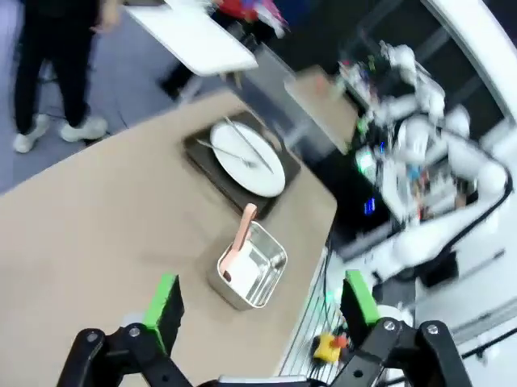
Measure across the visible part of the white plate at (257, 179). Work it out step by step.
Physical size ≈ 26.7 cm
Edge pixels: (215, 125), (281, 192)
Size in pixels = √((281 − 215)² + (192 − 125)²) = 94 px
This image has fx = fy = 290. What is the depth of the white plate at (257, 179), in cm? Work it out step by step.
Depth = focal length × physical size ÷ size in pixels = 290 × 26.7 ÷ 94 = 82.4 cm
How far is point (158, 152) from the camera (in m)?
0.649
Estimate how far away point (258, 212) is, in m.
0.754
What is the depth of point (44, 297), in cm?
33.8
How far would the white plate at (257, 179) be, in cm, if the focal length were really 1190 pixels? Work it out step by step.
Depth = focal length × physical size ÷ size in pixels = 1190 × 26.7 ÷ 94 = 338.0 cm
